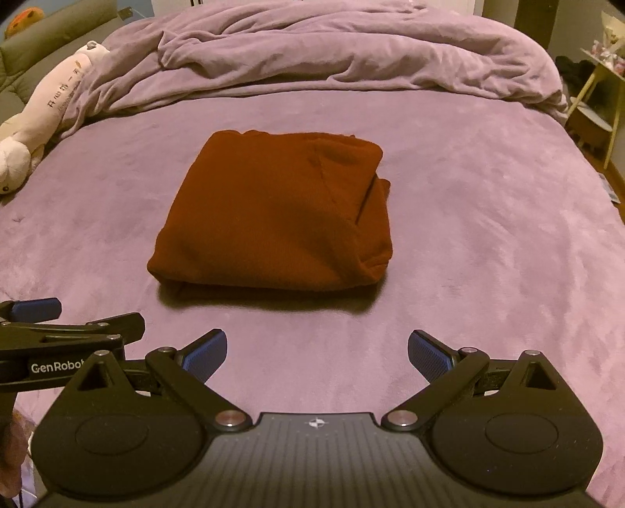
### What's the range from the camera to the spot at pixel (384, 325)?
Roughly 26.2 cm

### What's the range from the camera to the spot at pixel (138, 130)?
Roughly 52.0 cm

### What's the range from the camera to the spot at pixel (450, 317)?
Roughly 26.2 cm

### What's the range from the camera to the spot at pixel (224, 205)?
Roughly 27.8 cm

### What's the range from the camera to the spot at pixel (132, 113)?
Roughly 58.7 cm

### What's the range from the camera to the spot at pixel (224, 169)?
Roughly 31.3 cm

